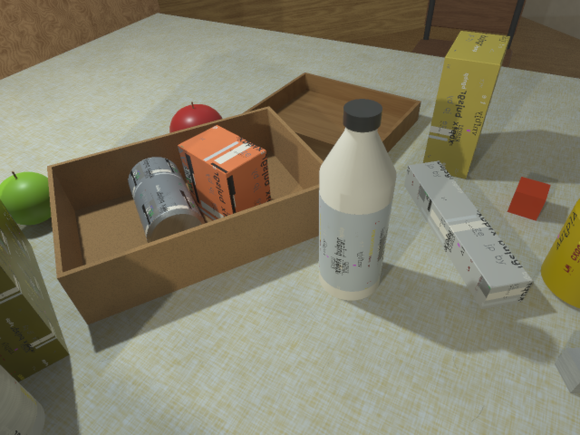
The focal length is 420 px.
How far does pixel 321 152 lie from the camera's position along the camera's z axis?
24.27 inches

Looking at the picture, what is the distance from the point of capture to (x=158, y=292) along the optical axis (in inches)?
17.51

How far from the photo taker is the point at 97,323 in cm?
42.9

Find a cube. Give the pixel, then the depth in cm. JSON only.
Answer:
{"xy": [528, 198], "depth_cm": 50.0}

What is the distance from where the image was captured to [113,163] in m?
0.543

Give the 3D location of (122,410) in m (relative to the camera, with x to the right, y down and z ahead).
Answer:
(-0.145, 0.168, 0.361)

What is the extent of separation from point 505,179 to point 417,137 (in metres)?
0.150

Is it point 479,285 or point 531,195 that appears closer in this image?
point 479,285

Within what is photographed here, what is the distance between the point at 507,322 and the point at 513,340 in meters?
0.020

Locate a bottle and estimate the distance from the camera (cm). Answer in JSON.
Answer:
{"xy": [355, 205], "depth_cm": 34.8}

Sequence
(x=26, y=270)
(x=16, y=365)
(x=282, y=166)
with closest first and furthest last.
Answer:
(x=16, y=365), (x=26, y=270), (x=282, y=166)

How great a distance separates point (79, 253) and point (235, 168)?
0.215 metres

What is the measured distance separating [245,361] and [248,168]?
20.3 cm

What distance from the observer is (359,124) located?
0.318 metres

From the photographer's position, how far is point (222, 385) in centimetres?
37.4

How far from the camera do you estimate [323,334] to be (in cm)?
40.8

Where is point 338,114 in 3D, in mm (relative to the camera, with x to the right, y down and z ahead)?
(84, -178, 720)

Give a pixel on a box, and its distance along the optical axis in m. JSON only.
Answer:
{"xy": [225, 172], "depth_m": 0.442}

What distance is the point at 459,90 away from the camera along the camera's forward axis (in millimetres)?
506
